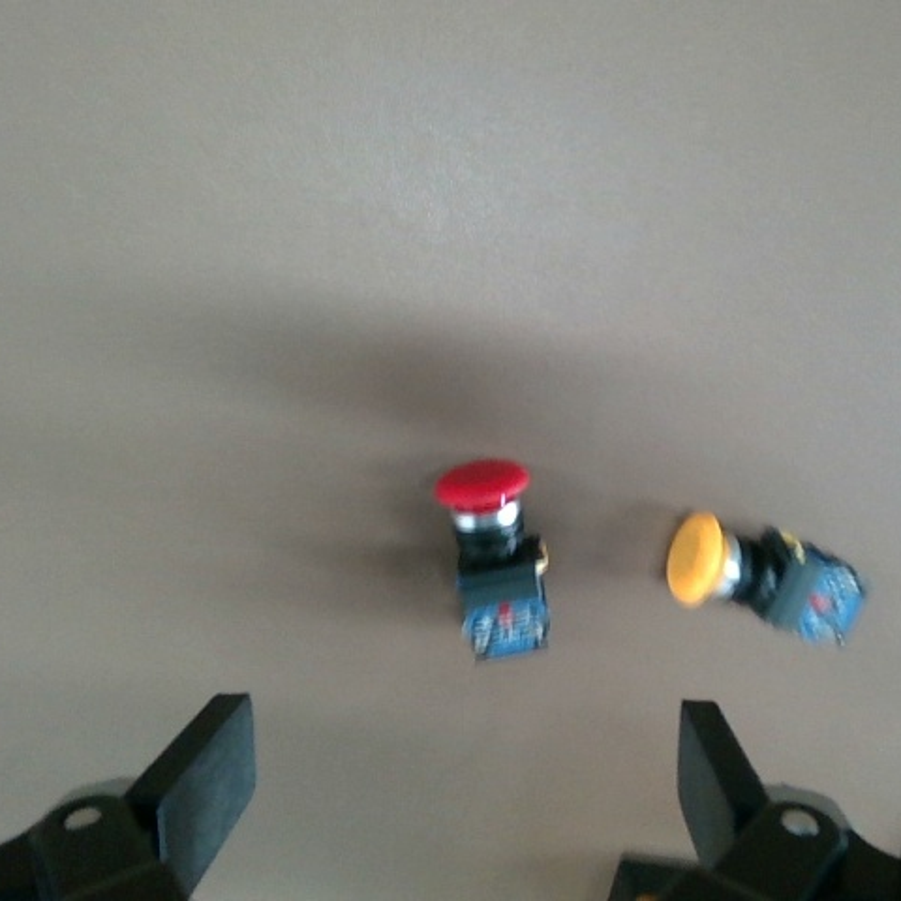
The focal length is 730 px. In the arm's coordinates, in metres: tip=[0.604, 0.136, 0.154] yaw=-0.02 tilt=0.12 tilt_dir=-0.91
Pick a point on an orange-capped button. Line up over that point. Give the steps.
Orange-capped button: pixel (761, 573)
Where the gripper would land: (464, 531)
Gap right in the picture ~ 0.124 m
Gap up in the picture ~ -0.022 m
Picture right, in the arm's axes = (cos(yaw), sin(yaw)) = (cos(-0.02), sin(-0.02)) = (1.000, -0.020)
Picture up, in the arm's axes = (-sin(yaw), cos(yaw)) = (0.020, 1.000)
Move = gap right * picture right + gap up * picture up = 0.124 * (1.000, -0.020) + (-0.022) * (0.020, 1.000) = (0.124, -0.024) m
New position = tip + move = (0.604, 0.136) + (0.124, -0.024) = (0.728, 0.112) m
Length of the move = sqrt(0.124**2 + (-0.024)**2) = 0.126 m
Lined up before the move (within 0.02 m)? 0.126 >= 0.02, so no
